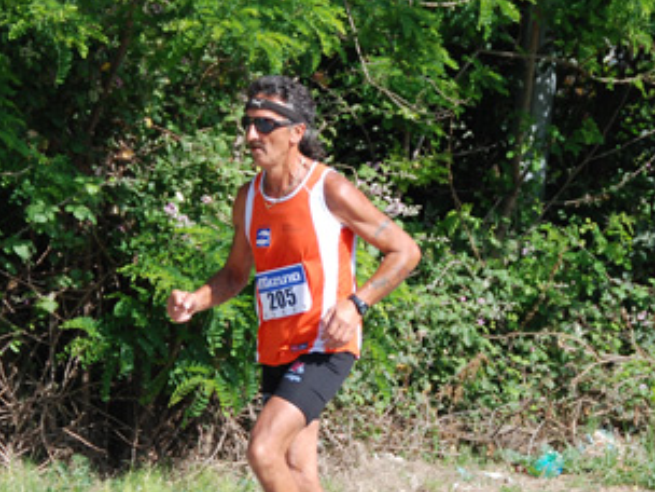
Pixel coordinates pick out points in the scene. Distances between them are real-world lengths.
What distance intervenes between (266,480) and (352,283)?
3.18 ft

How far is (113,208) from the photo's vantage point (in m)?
19.6

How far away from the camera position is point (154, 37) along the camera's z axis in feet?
60.1

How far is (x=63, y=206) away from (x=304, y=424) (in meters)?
6.53

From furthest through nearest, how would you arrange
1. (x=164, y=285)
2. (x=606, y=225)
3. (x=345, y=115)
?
(x=606, y=225), (x=345, y=115), (x=164, y=285)

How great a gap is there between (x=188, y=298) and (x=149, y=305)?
5.92 m

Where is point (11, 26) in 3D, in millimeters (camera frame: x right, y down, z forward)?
(-1584, -1097, 16439)

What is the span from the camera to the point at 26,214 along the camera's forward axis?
60.3 ft

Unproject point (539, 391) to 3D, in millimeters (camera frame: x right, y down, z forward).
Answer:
(1511, 1035, 23288)

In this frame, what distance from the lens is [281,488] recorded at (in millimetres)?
12133

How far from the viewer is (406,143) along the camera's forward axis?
2411 centimetres

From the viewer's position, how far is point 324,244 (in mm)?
12440

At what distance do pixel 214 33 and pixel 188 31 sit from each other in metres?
0.30

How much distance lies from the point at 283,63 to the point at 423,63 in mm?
2705

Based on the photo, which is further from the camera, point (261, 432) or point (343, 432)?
point (343, 432)

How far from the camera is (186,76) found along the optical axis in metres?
19.4

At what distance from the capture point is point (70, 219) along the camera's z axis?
1973cm

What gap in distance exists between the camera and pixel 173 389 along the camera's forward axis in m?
19.1

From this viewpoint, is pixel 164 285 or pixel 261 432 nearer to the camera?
pixel 261 432

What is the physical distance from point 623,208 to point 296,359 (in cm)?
1517

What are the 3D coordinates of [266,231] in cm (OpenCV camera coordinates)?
(-24, -5, 1263)

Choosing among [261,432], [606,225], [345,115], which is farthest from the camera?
[606,225]
